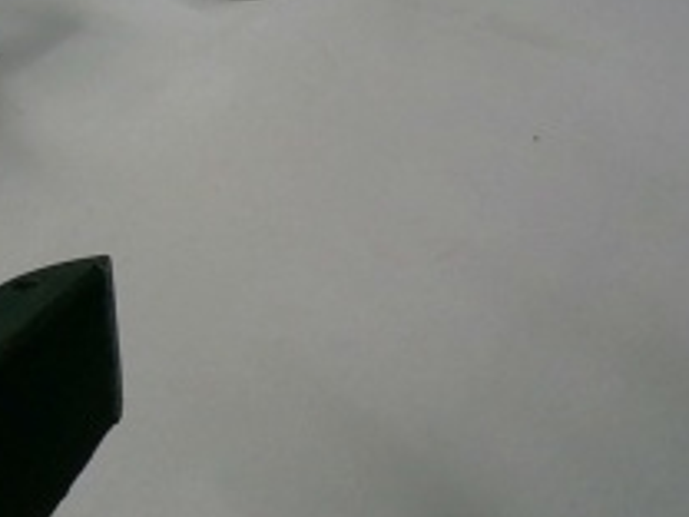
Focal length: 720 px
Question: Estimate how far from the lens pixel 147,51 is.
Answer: about 349 millimeters

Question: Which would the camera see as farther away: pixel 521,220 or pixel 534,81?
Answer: pixel 534,81

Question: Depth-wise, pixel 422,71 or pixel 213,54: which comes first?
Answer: pixel 422,71

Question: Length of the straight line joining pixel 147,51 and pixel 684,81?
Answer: about 242 millimeters

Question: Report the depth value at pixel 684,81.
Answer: about 233 millimeters

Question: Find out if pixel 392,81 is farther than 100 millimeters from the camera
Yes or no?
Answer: yes

